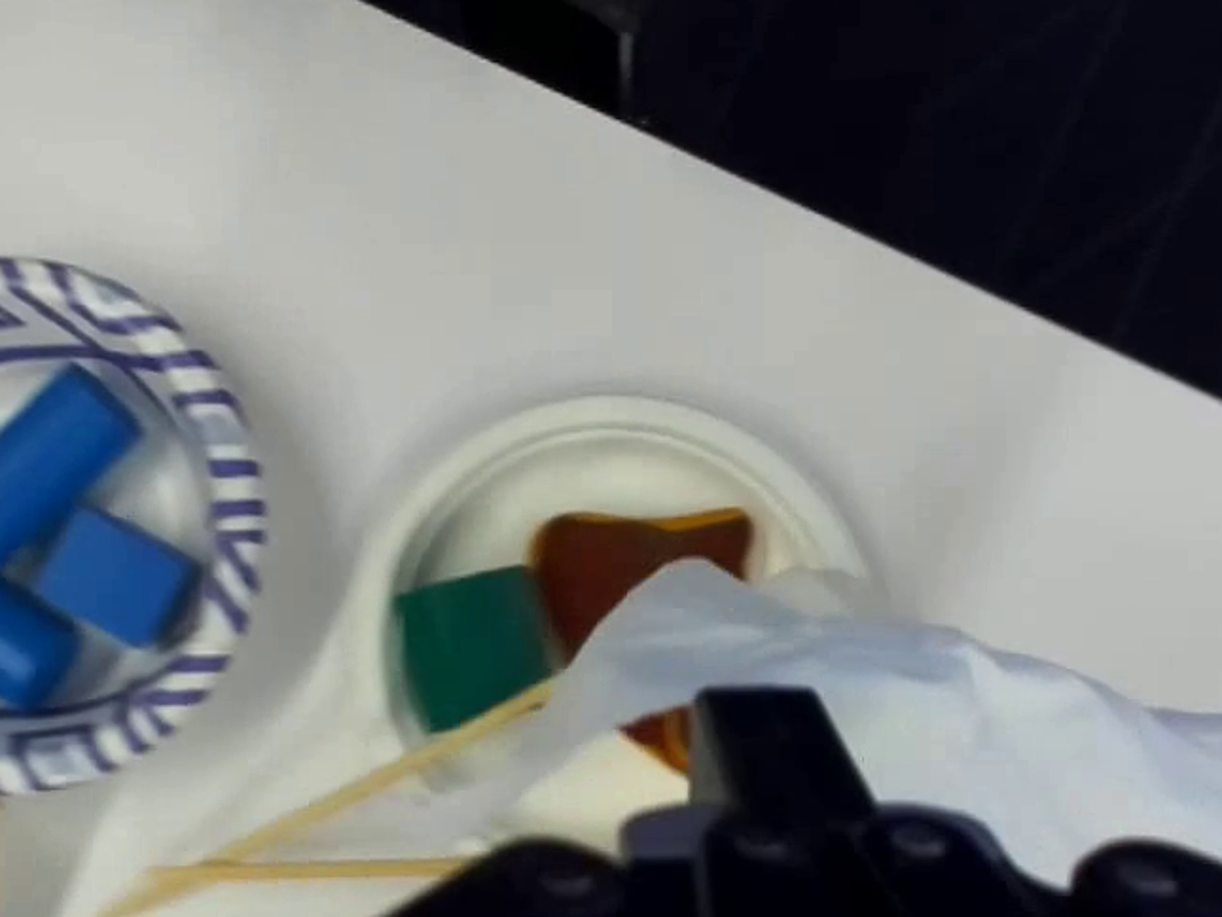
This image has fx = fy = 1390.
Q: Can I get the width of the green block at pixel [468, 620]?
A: ~4.0 cm
